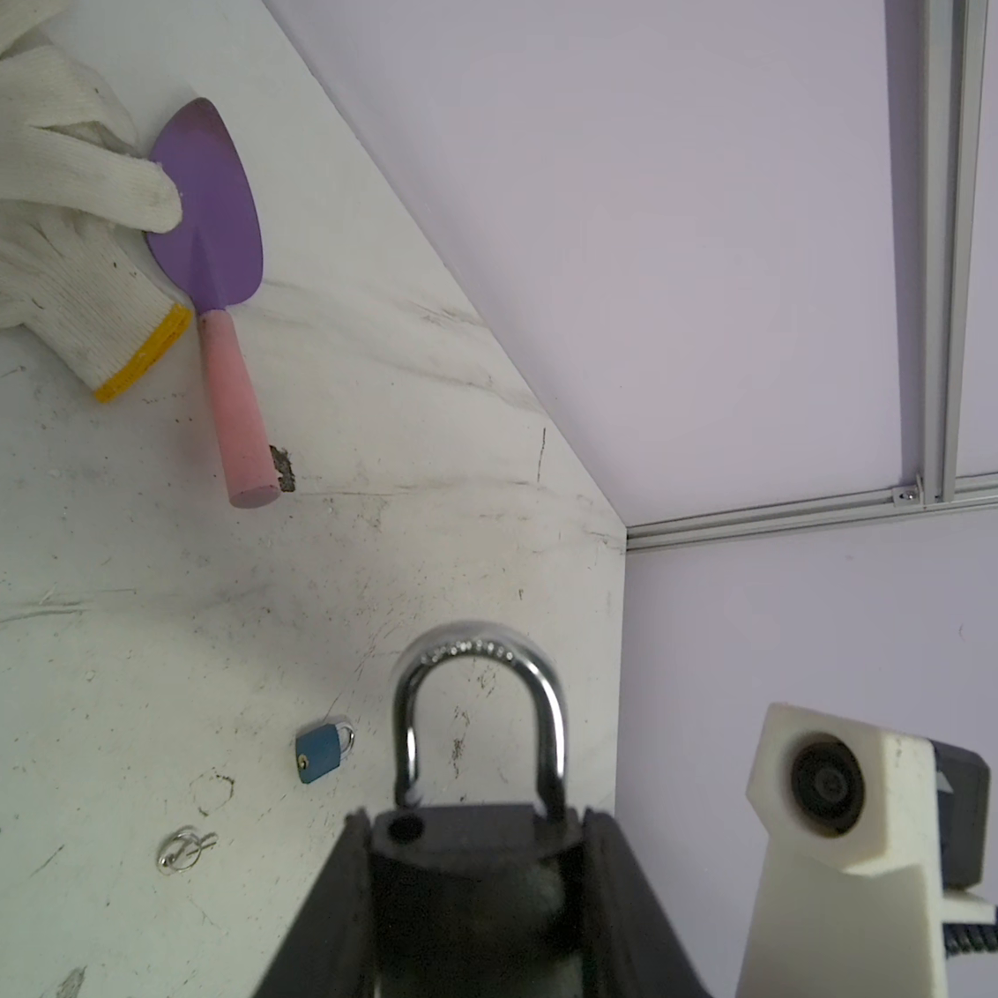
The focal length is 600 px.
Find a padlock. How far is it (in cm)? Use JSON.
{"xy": [472, 869], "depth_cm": 8.2}
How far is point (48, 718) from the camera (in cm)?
24.6
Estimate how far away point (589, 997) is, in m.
0.08
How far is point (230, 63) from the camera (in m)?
0.37
